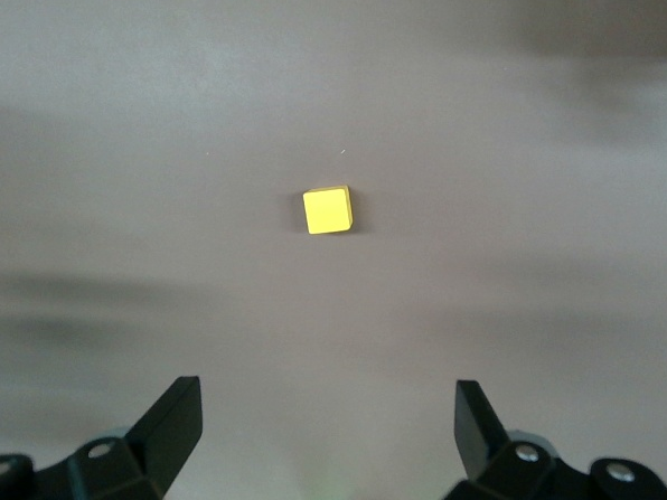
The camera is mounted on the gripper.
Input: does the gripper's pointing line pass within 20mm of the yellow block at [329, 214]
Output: no
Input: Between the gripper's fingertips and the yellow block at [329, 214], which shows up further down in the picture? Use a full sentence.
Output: In the picture, the gripper's fingertips appear further down.
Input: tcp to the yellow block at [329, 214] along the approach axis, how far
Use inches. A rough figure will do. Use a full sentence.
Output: The forward offset of the yellow block at [329, 214] from the gripper's fingertips along the gripper's pointing direction is 14in.
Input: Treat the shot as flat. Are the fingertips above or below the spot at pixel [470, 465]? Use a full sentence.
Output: In the shot, the fingertips are above the spot at pixel [470, 465].
